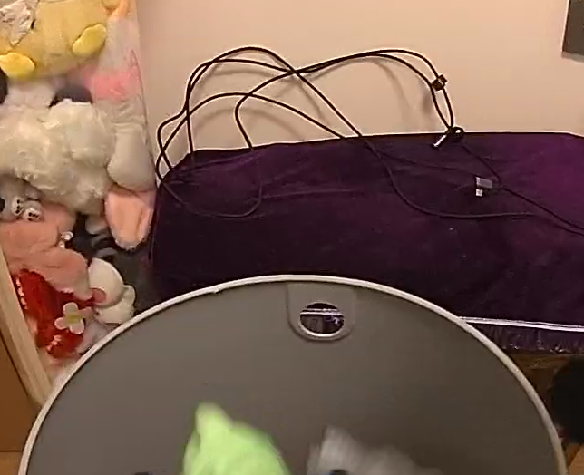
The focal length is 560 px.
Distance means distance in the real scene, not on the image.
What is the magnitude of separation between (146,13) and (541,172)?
55.2cm

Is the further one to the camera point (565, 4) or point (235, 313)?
point (565, 4)

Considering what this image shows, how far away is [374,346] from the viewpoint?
0.296 metres

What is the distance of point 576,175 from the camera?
0.679 meters

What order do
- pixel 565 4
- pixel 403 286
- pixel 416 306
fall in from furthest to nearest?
pixel 565 4, pixel 403 286, pixel 416 306

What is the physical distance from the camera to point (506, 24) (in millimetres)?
702

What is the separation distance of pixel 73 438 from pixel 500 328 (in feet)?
1.694

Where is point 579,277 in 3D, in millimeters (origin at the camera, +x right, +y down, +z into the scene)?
(333, 32, 584)

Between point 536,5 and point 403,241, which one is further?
point 536,5

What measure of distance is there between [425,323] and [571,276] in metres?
0.406

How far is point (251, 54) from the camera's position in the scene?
2.379ft

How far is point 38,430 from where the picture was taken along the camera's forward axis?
0.202m

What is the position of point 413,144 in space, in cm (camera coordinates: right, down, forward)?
(16.4, -13.0, 74.1)

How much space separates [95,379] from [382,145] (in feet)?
1.894

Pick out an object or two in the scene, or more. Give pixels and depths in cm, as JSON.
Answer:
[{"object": "white round trash bin", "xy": [525, 416], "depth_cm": 21.7}, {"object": "purple-covered table", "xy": [507, 214], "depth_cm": 60.8}]

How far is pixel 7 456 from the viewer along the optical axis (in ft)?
3.344

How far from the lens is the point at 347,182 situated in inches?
26.76

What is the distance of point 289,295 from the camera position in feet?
0.957
